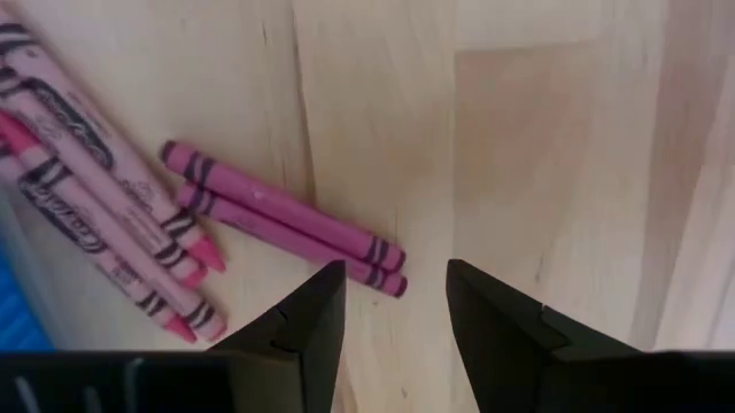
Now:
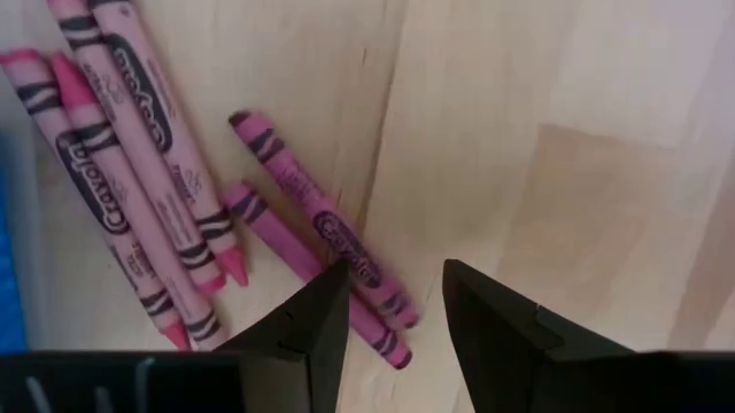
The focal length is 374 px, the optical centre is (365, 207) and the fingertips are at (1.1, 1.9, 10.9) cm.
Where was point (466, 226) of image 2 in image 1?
[413, 169]
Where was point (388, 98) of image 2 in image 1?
[300, 69]
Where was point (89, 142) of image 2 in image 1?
[45, 179]
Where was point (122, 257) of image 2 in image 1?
[108, 271]
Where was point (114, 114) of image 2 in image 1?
[57, 149]
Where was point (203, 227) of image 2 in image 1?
[168, 228]
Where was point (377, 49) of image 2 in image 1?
[275, 30]
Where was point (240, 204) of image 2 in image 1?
[194, 199]
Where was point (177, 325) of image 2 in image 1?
[175, 319]
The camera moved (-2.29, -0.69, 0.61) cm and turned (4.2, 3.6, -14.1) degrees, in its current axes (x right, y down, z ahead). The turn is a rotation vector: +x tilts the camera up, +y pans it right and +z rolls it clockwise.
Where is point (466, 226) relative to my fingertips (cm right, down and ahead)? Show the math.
In image 1: (413, 169)
Lens distortion: small
Corrected for the turn = (413, 169) rotated by (-4.2, -3.6, 14.1) degrees = (394, 206)
Disparity in x = 394 - 466 = -72 px
Pixels from centre = 394 - 365 = 29 px
Depth = (focal length * move right - pixels from centre * move ahead) / disparity = (374 * (-2.29) - 29 * 0.61) / (-72) = (-856.46 - 17.69) / (-72) = -874.15 / (-72) = 12.1 cm
Right of the camera = (x - centre x) * depth / focal length = (466 - 365) * 12.1 / 374 = 3.3 cm
Down from the camera = (y - centre y) * depth / focal length = (226 - 207) * 12.1 / 374 = 0.6 cm
Offset = (right, down, depth) - fingertips = (3.3, 0.6, 12.1) - (1.1, 1.9, 10.9) = (2.2, -1.3, 1.2) cm
Between the fingers? no
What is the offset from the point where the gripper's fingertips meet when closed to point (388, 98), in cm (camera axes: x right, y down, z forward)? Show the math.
In image 1: (300, 69)
Lens distortion: small
Corrected for the turn = (300, 69) rotated by (-4.2, -3.6, 14.1) degrees = (310, 84)
Disparity in x = 310 - 388 = -78 px
Pixels from centre = 310 - 365 = -55 px
Depth = (focal length * move right - pixels from centre * move ahead) / disparity = (374 * (-2.29) - (-55) * 0.61) / (-78) = (-856.46 - (-33.55)) / (-78) = -822.91 / (-78) = 10.6 cm
Right of the camera = (x - centre x) * depth / focal length = (388 - 365) * 10.6 / 374 = 0.7 cm
Down from the camera = (y - centre y) * depth / focal length = (98 - 207) * 10.6 / 374 = -3.1 cm
Offset = (right, down, depth) - fingertips = (0.7, -3.1, 10.6) - (1.1, 1.9, 10.9) = (-0.4, -5.0, -0.3) cm
Between the fingers? no
